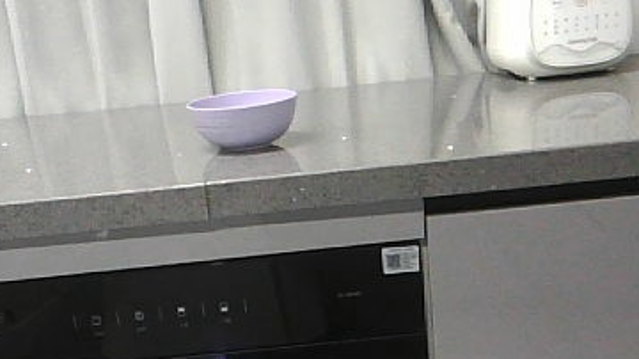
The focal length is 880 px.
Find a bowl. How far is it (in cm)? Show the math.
Pixel: (235, 119)
Edges: (196, 125), (291, 115)
Apparent span = √((291 - 196)² + (125 - 115)²) = 96 px
Physical span ≈ 11.2 cm
Depth = focal length × physical span / apparent span = 880 × 11.2 / 96 = 102.7 cm
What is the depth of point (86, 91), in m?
1.538
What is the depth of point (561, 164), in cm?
91.8
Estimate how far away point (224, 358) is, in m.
0.998
